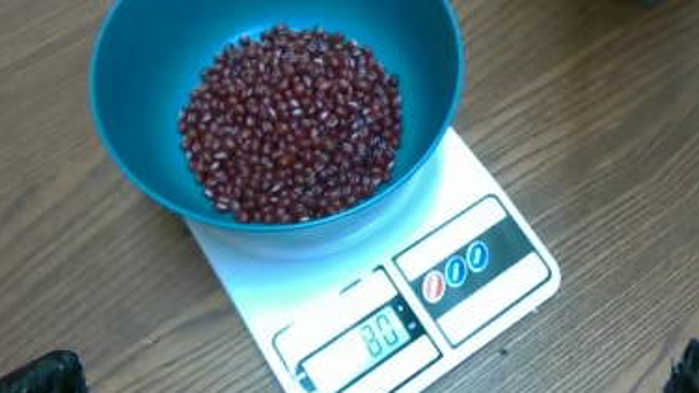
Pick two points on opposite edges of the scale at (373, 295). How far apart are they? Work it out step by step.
Real size ≈ 15.3 cm
Opposite edges: (253, 340), (503, 191)
Size in the image = sqrt((503 - 253)^2 + (340 - 191)^2) = 291 px
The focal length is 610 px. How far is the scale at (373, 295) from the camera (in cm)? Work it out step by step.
Depth = focal length * real size / size in the image = 610 * 15.3 / 291 = 32.1 cm
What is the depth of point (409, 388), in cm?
29.7
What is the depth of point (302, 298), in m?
0.31
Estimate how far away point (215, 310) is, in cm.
32.6
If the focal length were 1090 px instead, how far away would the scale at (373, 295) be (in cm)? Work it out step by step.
Depth = focal length * real size / size in the image = 1090 * 15.3 / 291 = 57.3 cm
